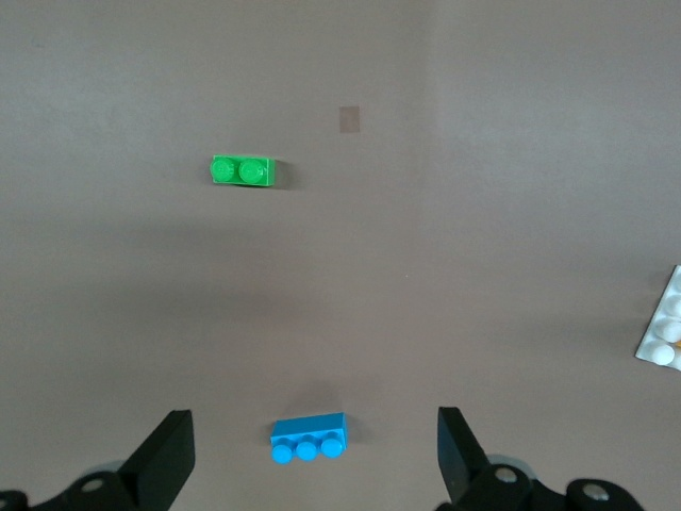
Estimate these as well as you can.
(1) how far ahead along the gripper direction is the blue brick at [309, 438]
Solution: 13.4 inches
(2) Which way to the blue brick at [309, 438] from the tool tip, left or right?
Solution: left
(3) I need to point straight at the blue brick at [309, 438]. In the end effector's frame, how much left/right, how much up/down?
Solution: left by 1.3 inches, down by 7.6 inches
